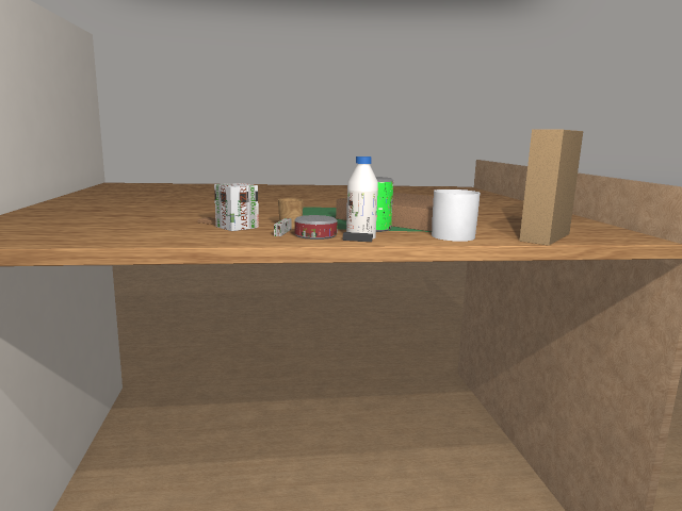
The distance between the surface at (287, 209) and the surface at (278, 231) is 3.7 in.
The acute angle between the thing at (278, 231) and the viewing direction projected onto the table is 9°.
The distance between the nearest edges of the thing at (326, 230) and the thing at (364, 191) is 0.7 in.
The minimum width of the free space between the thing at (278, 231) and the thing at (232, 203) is 2.3 in.
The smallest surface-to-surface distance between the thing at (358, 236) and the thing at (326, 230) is 0.8 in.
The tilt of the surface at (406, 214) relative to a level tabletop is 90°.
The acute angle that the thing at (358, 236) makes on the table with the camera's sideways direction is 11°.
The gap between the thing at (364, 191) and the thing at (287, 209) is 4.7 in.
